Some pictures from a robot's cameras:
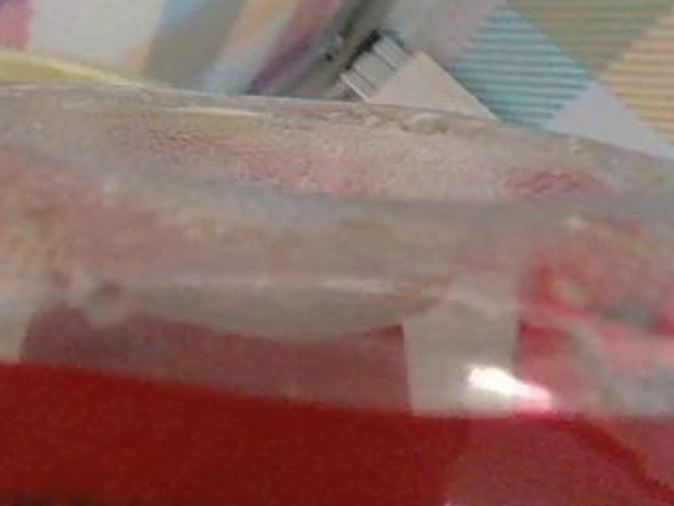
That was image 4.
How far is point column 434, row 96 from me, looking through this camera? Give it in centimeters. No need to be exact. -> 67
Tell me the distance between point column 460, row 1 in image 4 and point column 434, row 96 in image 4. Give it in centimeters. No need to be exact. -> 7
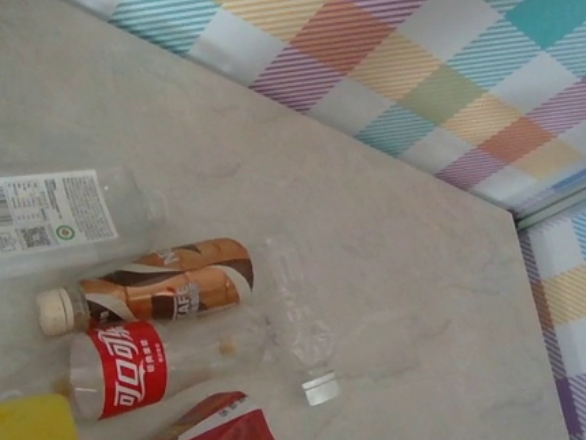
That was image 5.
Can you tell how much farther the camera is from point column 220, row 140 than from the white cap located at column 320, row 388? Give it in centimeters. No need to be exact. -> 12
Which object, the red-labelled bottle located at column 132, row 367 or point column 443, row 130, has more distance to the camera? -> point column 443, row 130
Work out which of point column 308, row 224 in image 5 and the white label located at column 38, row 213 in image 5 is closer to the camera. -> white label located at column 38, row 213 in image 5
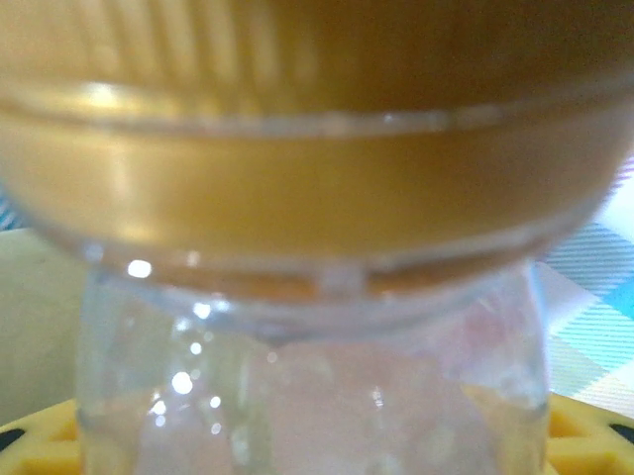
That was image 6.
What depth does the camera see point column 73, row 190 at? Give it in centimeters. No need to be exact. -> 15
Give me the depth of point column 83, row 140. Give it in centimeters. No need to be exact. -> 15
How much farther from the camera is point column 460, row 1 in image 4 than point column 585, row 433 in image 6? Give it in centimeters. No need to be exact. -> 58
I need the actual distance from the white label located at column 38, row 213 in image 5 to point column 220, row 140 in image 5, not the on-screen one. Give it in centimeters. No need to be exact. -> 24
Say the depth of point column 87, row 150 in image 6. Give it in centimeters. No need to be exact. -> 15
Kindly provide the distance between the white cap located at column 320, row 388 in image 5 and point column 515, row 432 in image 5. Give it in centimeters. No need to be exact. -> 37
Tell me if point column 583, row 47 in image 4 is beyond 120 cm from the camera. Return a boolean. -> False
